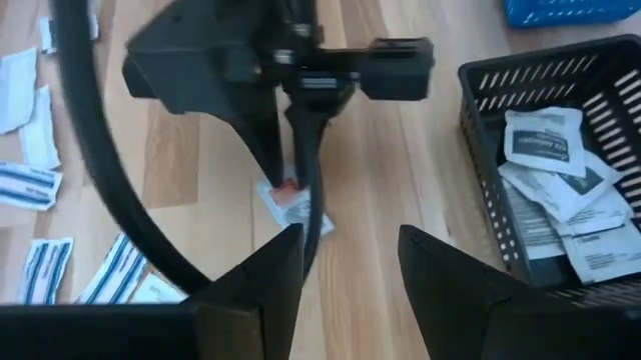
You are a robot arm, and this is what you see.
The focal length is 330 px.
<question>If a grasp were aimed at the exact centre of this view, on which side of the black basket at (x=582, y=75) would the gripper close, right or left?</question>
<answer>left</answer>
<question>Would you agree or disagree that, from the camera's view, the small white packet at (x=18, y=63) is not on the gripper's right?</question>
<answer>agree</answer>
